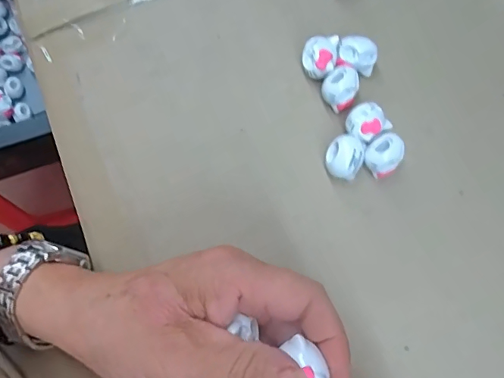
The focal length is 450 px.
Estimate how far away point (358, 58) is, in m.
0.283
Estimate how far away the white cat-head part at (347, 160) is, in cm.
27.9
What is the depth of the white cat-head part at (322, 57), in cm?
29.1
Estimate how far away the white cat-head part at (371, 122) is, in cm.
28.2
